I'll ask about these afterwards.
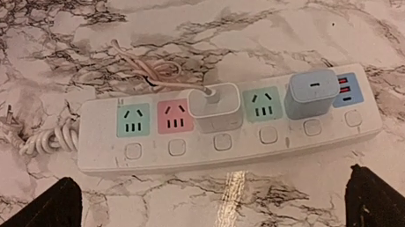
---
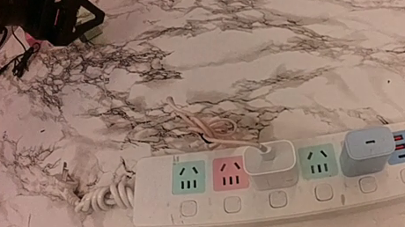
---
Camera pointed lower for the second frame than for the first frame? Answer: No.
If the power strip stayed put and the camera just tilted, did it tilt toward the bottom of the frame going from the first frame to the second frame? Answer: No.
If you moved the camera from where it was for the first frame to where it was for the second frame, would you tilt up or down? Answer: Up.
